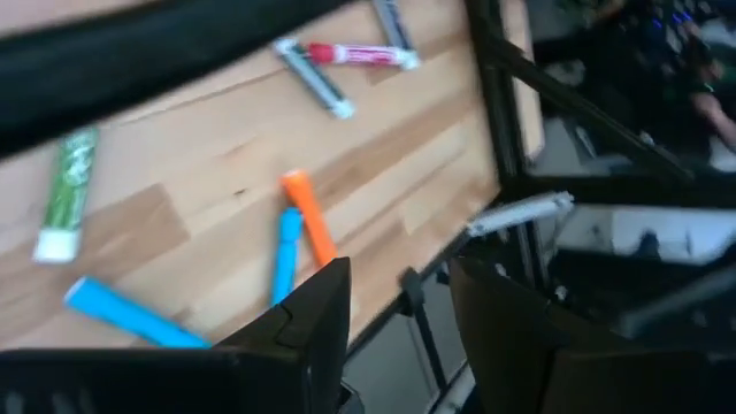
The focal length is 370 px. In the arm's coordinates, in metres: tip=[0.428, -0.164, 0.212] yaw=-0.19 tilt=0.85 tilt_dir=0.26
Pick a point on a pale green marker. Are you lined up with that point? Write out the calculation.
Pale green marker: pixel (58, 247)
Spot straight below the gripper: (164, 235)
Offset right in the image ≈ -0.061 m
Offset up in the image ≈ -0.002 m
Image right, in the arm's axes = (cos(yaw), sin(yaw)) = (cos(-0.19), sin(-0.19)) = (0.982, -0.189)
Image up, in the arm's axes = (-sin(yaw), cos(yaw)) = (0.189, 0.982)
Move = offset right · image right + offset up · image up = -0.061 · (0.982, -0.189) + (-0.002) · (0.189, 0.982) = (-0.060, 0.010) m
New position = tip + move = (0.428, -0.164) + (-0.060, 0.010) = (0.368, -0.154) m
Length of the move = √((-0.060)² + 0.010²) = 0.061 m
Lined up (within 0.02 m)? 0.061 ≥ 0.02, so no
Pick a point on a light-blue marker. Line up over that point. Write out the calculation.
Light-blue marker: pixel (93, 299)
Spot straight below the gripper: (164, 235)
Offset right in the image ≈ -0.043 m
Offset up in the image ≈ -0.036 m
Image right, in the arm's axes = (cos(yaw), sin(yaw)) = (cos(-0.19), sin(-0.19)) = (0.982, -0.189)
Image up, in the arm's axes = (-sin(yaw), cos(yaw)) = (0.189, 0.982)
Move = offset right · image right + offset up · image up = -0.043 · (0.982, -0.189) + (-0.036) · (0.189, 0.982) = (-0.049, -0.027) m
New position = tip + move = (0.428, -0.164) + (-0.049, -0.027) = (0.379, -0.191) m
Length of the move = √((-0.049)² + (-0.027)²) = 0.056 m
Lined up to begin with (within 0.02 m)? 0.056 ≥ 0.02, so no
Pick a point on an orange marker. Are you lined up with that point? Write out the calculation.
Orange marker: pixel (294, 182)
Spot straight below the gripper: (164, 235)
Offset right in the image ≈ 0.098 m
Offset up in the image ≈ 0.040 m
Image right, in the arm's axes = (cos(yaw), sin(yaw)) = (cos(-0.19), sin(-0.19)) = (0.982, -0.189)
Image up, in the arm's axes = (-sin(yaw), cos(yaw)) = (0.189, 0.982)
Move = offset right · image right + offset up · image up = 0.098 · (0.982, -0.189) + 0.040 · (0.189, 0.982) = (0.104, 0.021) m
New position = tip + move = (0.428, -0.164) + (0.104, 0.021) = (0.532, -0.143) m
Length of the move = √(0.104² + 0.021²) = 0.106 m
Lined up (within 0.02 m)? 0.106 ≥ 0.02, so no
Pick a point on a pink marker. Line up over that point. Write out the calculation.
Pink marker: pixel (326, 53)
Spot straight below the gripper: (164, 235)
Offset right in the image ≈ 0.124 m
Offset up in the image ≈ 0.155 m
Image right, in the arm's axes = (cos(yaw), sin(yaw)) = (cos(-0.19), sin(-0.19)) = (0.982, -0.189)
Image up, in the arm's axes = (-sin(yaw), cos(yaw)) = (0.189, 0.982)
Move = offset right · image right + offset up · image up = 0.124 · (0.982, -0.189) + 0.155 · (0.189, 0.982) = (0.151, 0.129) m
New position = tip + move = (0.428, -0.164) + (0.151, 0.129) = (0.579, -0.035) m
Length of the move = √(0.151² + 0.129²) = 0.199 m
Lined up to begin with (within 0.02 m)? 0.199 ≥ 0.02, so no
